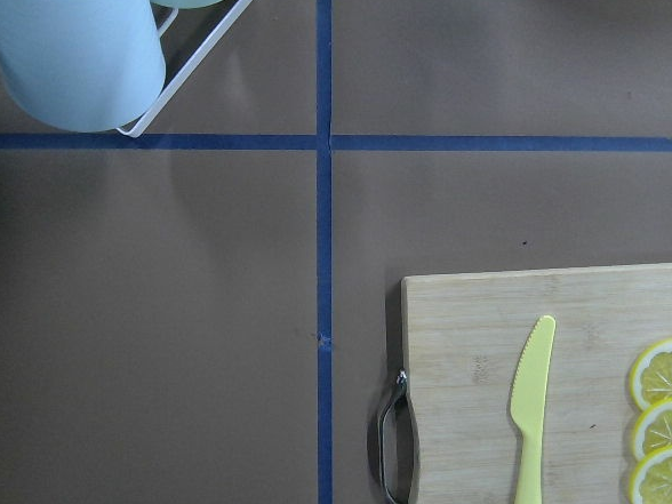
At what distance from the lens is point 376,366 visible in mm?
363

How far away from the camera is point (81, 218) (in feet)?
1.157

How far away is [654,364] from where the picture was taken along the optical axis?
0.354m

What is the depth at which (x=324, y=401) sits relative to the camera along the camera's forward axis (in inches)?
14.29

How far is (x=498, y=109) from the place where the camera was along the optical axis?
0.357 meters

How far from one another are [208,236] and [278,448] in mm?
153

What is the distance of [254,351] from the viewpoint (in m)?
0.360

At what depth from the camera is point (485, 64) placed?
355 millimetres

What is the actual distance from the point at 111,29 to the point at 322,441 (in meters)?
0.278

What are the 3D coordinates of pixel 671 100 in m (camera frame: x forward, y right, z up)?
(0.359, 0.229, 0.104)

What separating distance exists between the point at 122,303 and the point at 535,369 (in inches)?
10.99

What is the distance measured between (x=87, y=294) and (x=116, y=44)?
189 millimetres

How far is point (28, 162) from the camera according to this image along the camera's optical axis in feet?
1.148

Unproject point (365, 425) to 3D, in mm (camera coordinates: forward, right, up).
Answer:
(364, 20, -120)

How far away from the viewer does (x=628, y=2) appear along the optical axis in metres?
0.356

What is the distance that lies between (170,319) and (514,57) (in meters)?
0.289

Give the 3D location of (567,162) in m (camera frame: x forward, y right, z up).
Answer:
(0.360, 0.157, 0.061)

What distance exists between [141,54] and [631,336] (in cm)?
34.0
